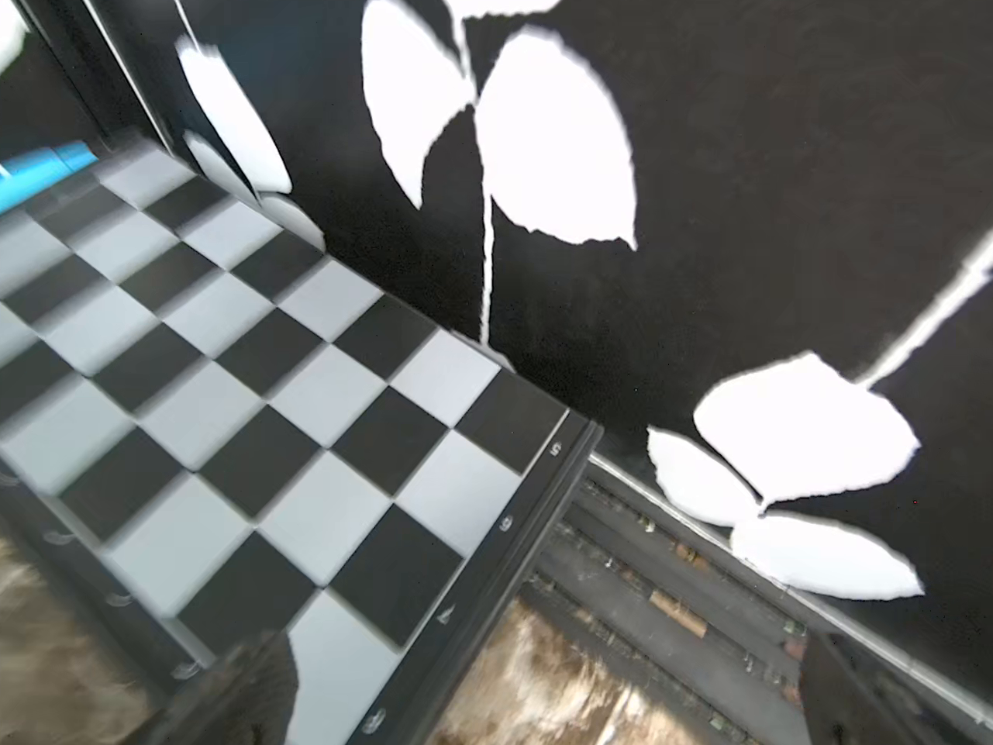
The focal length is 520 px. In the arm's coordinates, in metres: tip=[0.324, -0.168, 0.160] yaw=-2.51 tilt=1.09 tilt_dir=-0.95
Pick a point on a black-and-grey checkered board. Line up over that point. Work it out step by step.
Black-and-grey checkered board: pixel (222, 393)
Going straight down, the gripper lands at: (531, 712)
Error right in the picture ≈ -0.150 m
Error up in the picture ≈ 0.116 m
Picture right, in the arm's axes = (cos(yaw), sin(yaw)) = (cos(-2.51), sin(-2.51)) = (-0.807, -0.590)
Picture up, in the arm's axes = (-sin(yaw), cos(yaw)) = (0.590, -0.807)
Move = error right * picture right + error up * picture up = -0.150 * (-0.807, -0.590) + 0.116 * (0.590, -0.807) = (0.189, -0.005) m
Target = tip + move = (0.324, -0.168) + (0.189, -0.005) = (0.513, -0.173) m
Length of the move = sqrt(0.189^2 + (-0.005)^2) = 0.189 m
Already lined up (within 0.02 m)? 0.189 >= 0.02, so no
